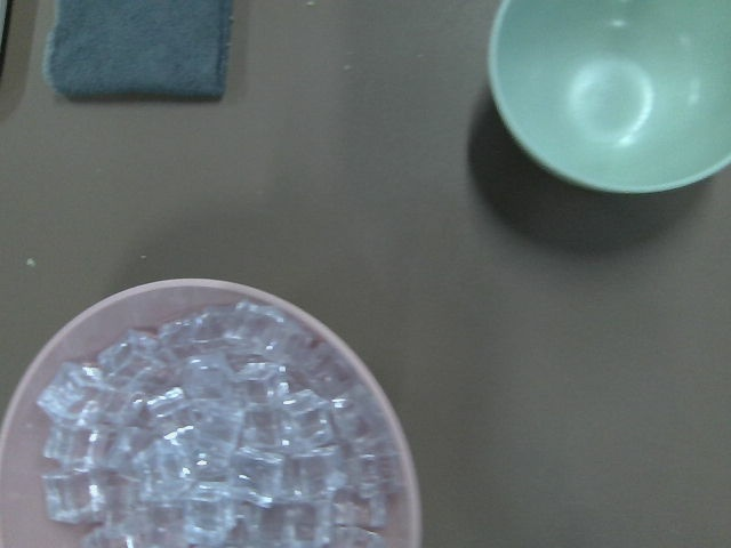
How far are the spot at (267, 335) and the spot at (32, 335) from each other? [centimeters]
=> The spot at (32, 335) lies at a distance from the spot at (267, 335) of about 20.3 centimetres.
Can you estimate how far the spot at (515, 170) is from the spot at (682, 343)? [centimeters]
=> Straight-line distance, the spot at (682, 343) to the spot at (515, 170): 13.3 centimetres.
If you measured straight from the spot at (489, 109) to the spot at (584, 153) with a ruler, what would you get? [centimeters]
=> The distance of the spot at (489, 109) from the spot at (584, 153) is about 6.1 centimetres.
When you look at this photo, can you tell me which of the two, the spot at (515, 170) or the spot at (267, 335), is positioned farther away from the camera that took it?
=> Of the two, the spot at (515, 170) and the spot at (267, 335), the farther is the spot at (515, 170).
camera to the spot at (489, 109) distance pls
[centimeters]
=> From where the picture was taken, the spot at (489, 109) is about 31.5 centimetres away.
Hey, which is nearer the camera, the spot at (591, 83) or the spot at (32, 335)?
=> Depth-wise, of the spot at (591, 83) and the spot at (32, 335), the nearer is the spot at (591, 83).
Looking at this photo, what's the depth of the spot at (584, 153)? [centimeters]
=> Relative to the camera, the spot at (584, 153) sits at a depth of 29.9 centimetres.
